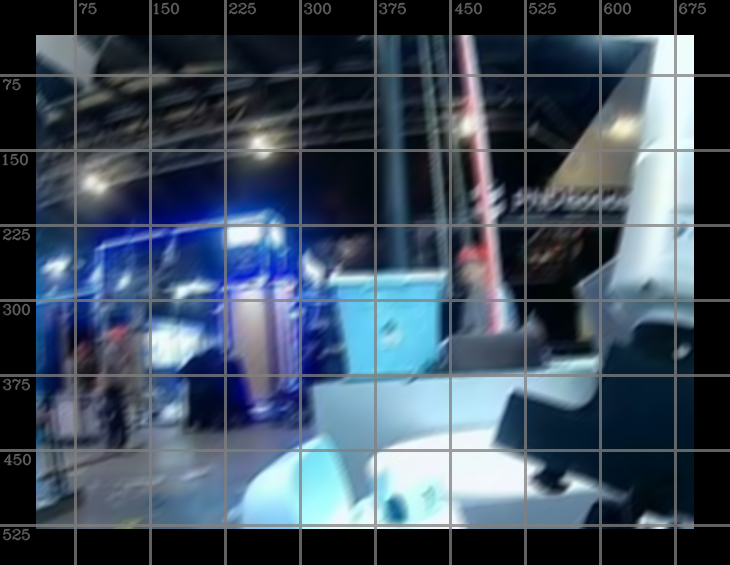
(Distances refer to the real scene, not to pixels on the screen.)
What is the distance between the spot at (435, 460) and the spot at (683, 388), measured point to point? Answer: 89 cm.
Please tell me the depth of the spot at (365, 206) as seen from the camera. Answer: 596 cm.
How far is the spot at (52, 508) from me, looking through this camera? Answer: 254 cm.
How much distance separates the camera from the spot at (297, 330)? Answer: 538 cm.
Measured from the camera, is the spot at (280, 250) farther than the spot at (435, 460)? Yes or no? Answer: Yes.
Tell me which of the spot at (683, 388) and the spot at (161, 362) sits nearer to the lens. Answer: The spot at (683, 388).
